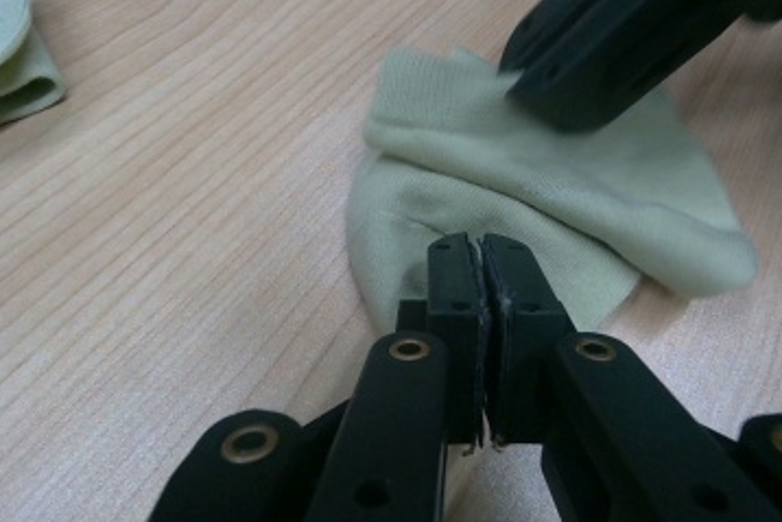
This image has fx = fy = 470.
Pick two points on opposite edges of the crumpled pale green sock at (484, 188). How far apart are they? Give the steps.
True size ≈ 10.3 cm
Endpoints: (349, 191), (723, 184)
Apparent size = √((723 − 349)² + (191 − 184)²) = 374 px
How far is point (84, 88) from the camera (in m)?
0.14
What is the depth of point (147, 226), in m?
0.12
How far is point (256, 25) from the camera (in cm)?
15.8
